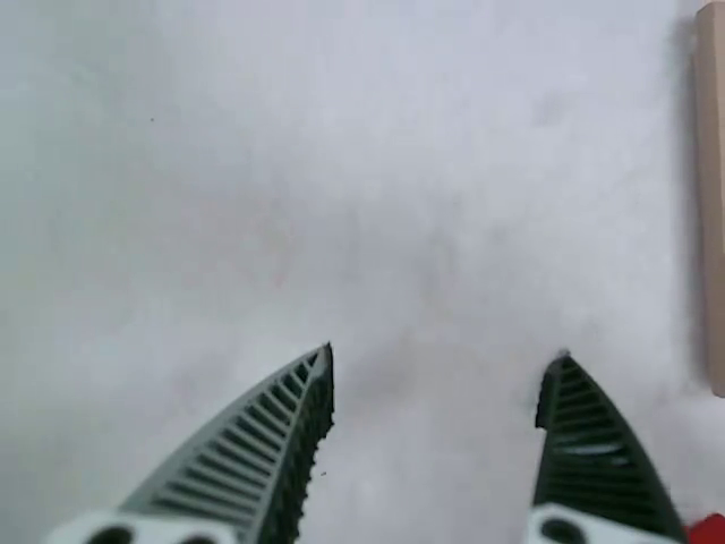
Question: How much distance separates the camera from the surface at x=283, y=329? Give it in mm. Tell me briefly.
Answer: It's roughly 155 millimetres from the lens.

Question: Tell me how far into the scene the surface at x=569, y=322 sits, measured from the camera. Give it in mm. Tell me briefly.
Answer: Close to 156 millimetres.

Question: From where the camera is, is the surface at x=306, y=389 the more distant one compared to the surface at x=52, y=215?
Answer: No.

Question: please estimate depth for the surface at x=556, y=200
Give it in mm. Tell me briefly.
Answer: That's 153 millimetres.

